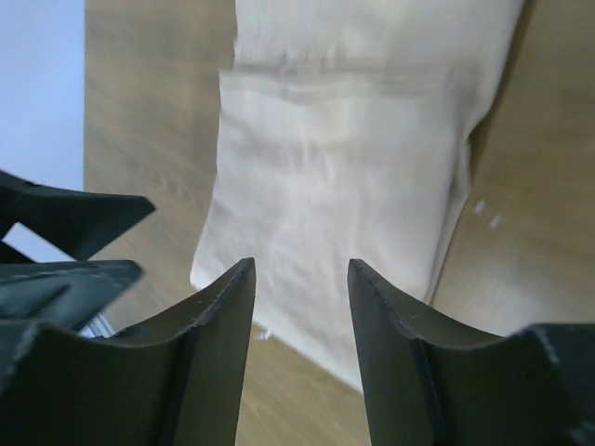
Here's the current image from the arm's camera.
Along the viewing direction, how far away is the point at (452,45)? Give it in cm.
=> roughly 18.2 cm
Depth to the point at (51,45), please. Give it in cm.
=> roughly 54.6 cm
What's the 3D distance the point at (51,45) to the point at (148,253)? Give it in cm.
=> roughly 36.2 cm
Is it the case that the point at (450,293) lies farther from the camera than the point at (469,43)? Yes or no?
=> yes
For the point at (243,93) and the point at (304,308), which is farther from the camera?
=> the point at (243,93)
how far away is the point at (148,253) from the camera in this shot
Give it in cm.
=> roughly 48.5 cm
